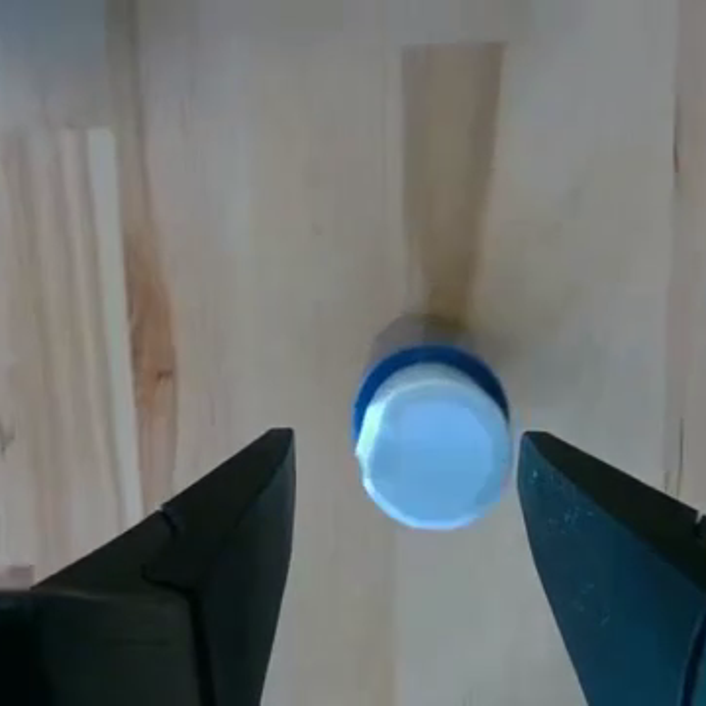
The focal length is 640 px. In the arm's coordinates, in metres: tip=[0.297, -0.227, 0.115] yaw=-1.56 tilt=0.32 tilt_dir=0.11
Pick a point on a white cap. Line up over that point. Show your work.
White cap: at (436, 452)
Going straight down, the gripper lands at: (405, 466)
Offset right in the picture ≈ 0.006 m
Offset up in the picture ≈ 0.002 m
Picture right, in the arm's axes = (cos(yaw), sin(yaw)) = (cos(-1.56), sin(-1.56)) = (0.011, -1.000)
Picture up, in the arm's axes = (-sin(yaw), cos(yaw)) = (1.000, 0.011)
Move = offset right × picture right + offset up × picture up = 0.006 × (0.011, -1.000) + 0.002 × (1.000, 0.011) = (0.002, -0.006) m
Goal = tip + move = (0.297, -0.227) + (0.002, -0.006) = (0.299, -0.233) m
Length of the move = √(0.002² + (-0.006)²) = 0.006 m
Lined up before the move (within 0.02 m)? 0.006 < 0.02, so yes
